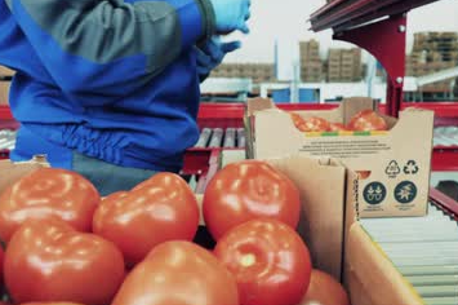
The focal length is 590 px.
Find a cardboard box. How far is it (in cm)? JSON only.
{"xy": [358, 151], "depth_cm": 84.4}
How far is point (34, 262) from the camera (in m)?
0.40
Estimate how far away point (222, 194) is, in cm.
51.5
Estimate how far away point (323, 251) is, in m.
0.53
